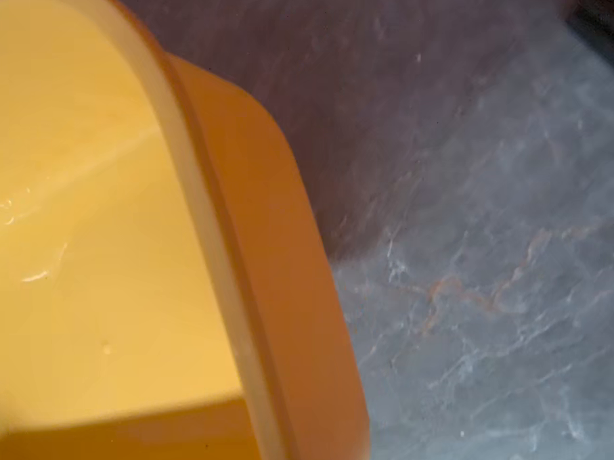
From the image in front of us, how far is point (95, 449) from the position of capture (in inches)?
7.88

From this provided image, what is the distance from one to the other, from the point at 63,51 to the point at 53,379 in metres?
0.150

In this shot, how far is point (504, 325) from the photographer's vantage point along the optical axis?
208 millimetres

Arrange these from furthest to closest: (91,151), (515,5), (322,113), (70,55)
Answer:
1. (322,113)
2. (515,5)
3. (91,151)
4. (70,55)

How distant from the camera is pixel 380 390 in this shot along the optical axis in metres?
0.231

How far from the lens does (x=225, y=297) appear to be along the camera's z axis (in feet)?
0.260

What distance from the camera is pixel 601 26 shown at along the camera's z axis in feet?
0.586

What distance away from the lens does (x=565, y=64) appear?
20.0 centimetres

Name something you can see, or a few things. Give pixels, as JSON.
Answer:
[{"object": "storage box", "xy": [296, 302]}]

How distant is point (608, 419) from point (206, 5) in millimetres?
278

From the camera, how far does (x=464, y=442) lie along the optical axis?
215 millimetres

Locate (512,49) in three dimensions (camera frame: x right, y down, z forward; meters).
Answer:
(0.089, -0.072, 0.208)

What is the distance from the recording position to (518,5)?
20.7 centimetres

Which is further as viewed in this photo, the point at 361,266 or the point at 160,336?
the point at 361,266

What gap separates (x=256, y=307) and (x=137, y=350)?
121 millimetres

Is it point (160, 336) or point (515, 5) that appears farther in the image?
point (515, 5)

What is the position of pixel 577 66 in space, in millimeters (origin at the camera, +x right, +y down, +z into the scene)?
(113, -63, 198)

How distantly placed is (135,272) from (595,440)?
207 mm
